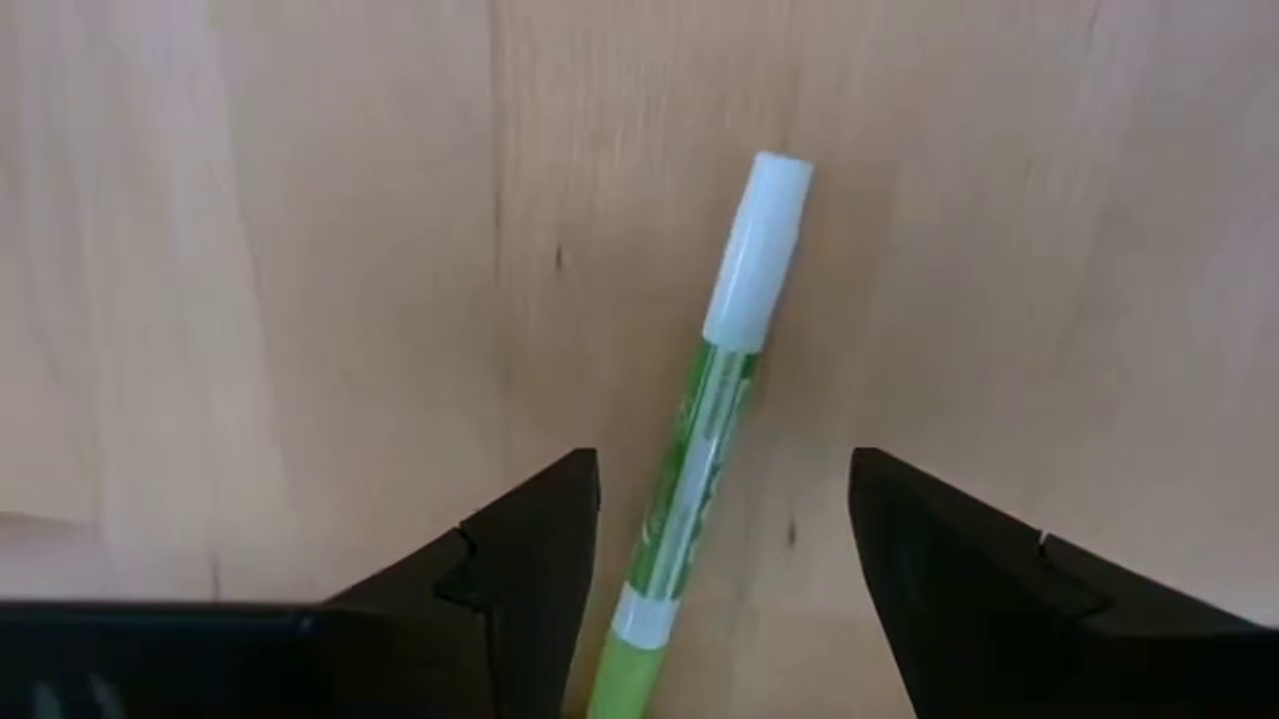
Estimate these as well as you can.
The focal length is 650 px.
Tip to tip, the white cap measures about 31 millimeters.
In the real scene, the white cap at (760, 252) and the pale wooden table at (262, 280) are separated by 87 millimeters, point to point.
